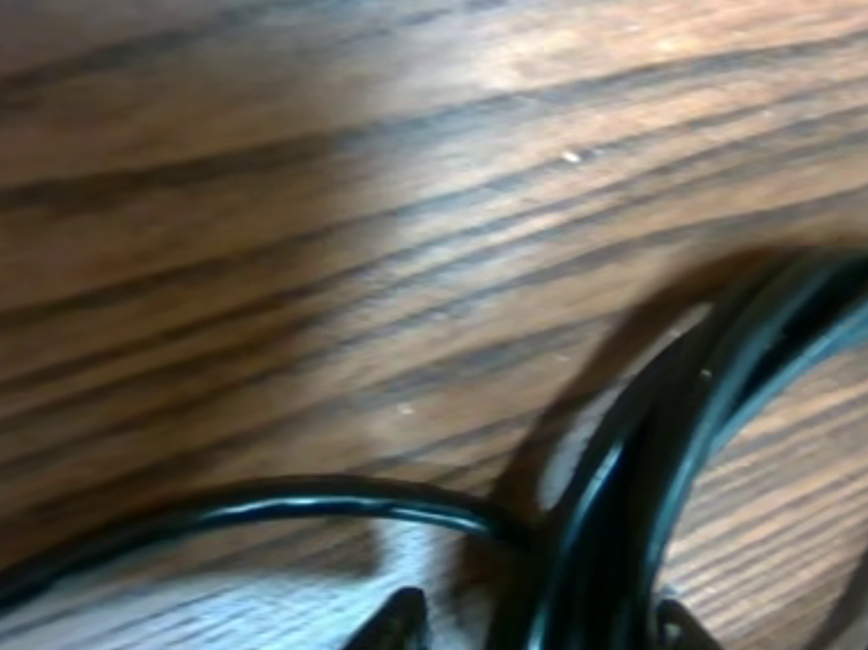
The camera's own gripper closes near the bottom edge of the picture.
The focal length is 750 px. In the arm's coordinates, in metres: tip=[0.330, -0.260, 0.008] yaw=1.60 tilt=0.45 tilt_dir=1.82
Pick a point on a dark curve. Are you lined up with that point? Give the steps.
Dark curve: pixel (832, 297)
Going straight down, the gripper lands at: (511, 589)
Gap right in the image: about 0.052 m
Gap up in the image: about 0.035 m
Image right, in the arm's axes = (cos(yaw), sin(yaw)) = (cos(1.60), sin(1.60)) = (-0.029, 1.000)
Image up, in the arm's axes = (-sin(yaw), cos(yaw)) = (-1.000, -0.029)
Move = gap right * image right + gap up * image up = 0.052 * (-0.029, 1.000) + 0.035 * (-1.000, -0.029) = (-0.037, 0.051) m
Target = tip + move = (0.330, -0.260) + (-0.037, 0.051) = (0.293, -0.209) m
Distance to move = sqrt((-0.037)^2 + 0.051^2) = 0.063 m
Lined up (within 0.02 m)? 0.063 >= 0.02, so no
